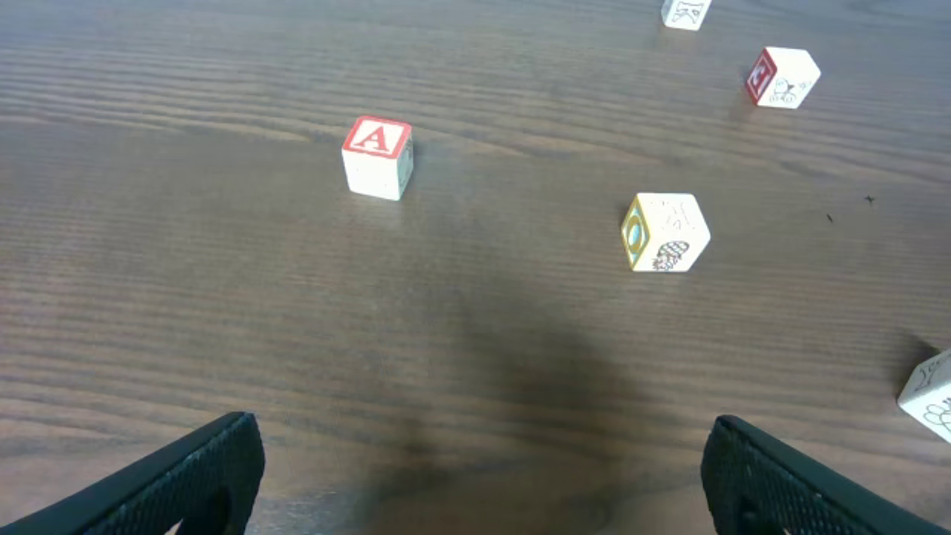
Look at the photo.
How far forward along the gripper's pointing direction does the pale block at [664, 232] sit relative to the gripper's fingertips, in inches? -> Still 5.7 inches.
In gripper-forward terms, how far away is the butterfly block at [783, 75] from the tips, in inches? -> Looks like 11.0 inches.
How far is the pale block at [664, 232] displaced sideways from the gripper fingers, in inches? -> From here, 3.5 inches to the right.
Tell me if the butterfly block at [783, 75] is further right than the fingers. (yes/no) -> Yes.
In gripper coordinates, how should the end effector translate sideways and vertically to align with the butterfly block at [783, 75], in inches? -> Go 8.2 inches to the right and 1.9 inches up.
